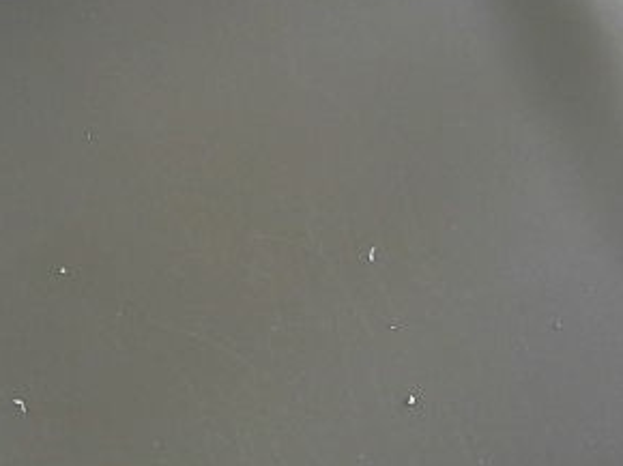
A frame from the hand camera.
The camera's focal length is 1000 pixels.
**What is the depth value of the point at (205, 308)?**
47.6 cm

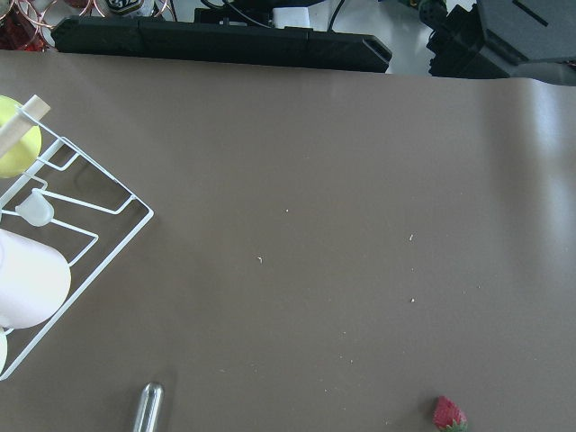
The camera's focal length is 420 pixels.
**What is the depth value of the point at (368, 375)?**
45.4 cm

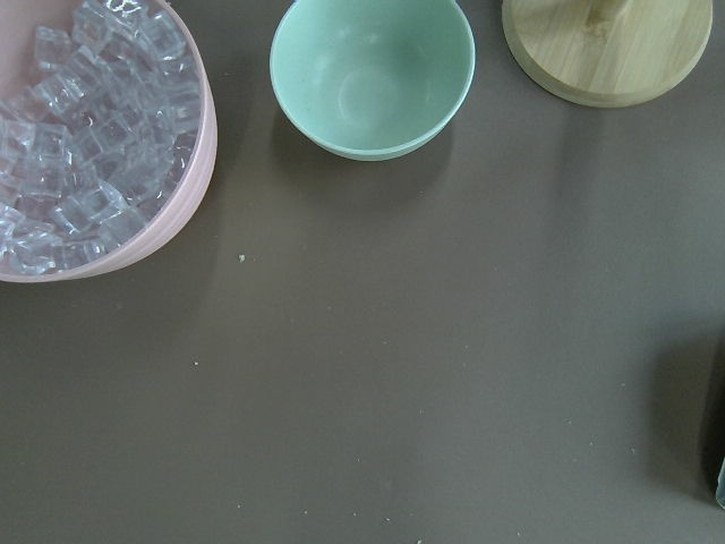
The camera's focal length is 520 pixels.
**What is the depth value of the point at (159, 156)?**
34.0 cm

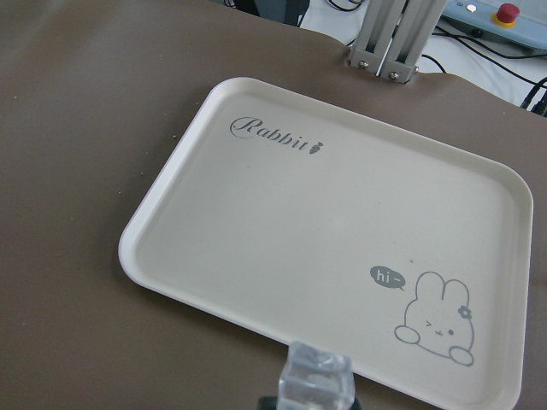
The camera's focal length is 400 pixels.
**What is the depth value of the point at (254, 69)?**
40.8 cm

